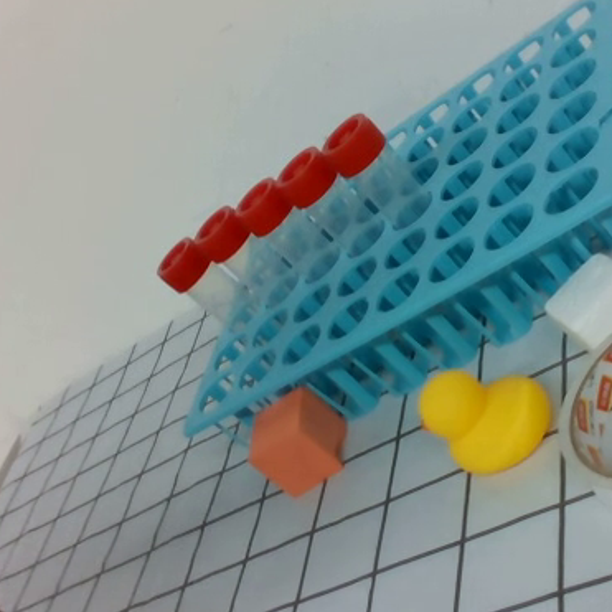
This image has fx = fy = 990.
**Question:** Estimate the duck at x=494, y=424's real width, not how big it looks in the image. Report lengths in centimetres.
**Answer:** Around 3.4 centimetres

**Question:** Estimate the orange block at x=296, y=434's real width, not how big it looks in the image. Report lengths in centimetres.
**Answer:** Around 4.8 centimetres

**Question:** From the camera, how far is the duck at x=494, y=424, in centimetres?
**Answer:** Around 36.7 centimetres

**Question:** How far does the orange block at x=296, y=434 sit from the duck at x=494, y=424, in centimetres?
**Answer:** Around 11.1 centimetres

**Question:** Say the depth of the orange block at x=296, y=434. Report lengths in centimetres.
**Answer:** Around 44.3 centimetres

